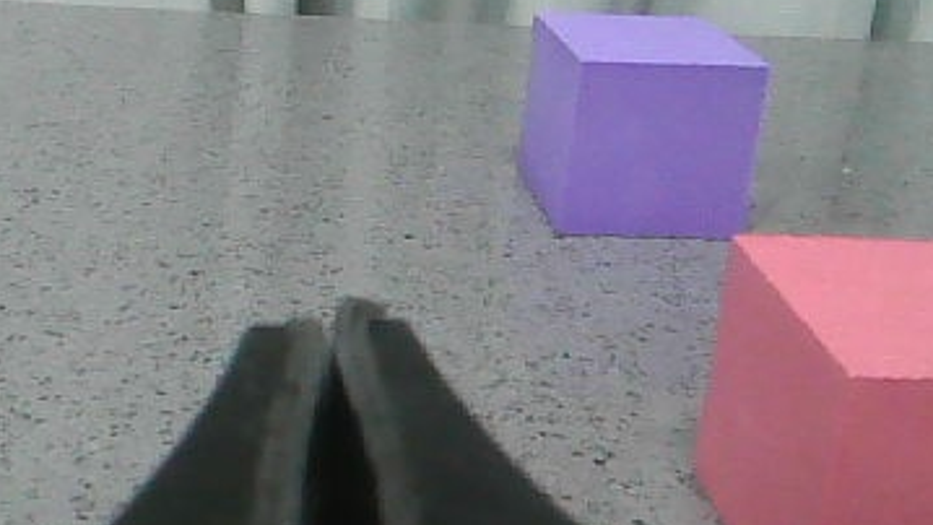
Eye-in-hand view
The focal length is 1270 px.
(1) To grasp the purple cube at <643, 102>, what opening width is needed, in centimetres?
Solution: 8.0 cm
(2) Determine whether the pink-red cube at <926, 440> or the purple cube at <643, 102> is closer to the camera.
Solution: the pink-red cube
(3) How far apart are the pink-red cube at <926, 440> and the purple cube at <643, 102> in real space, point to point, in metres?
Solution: 0.186 m
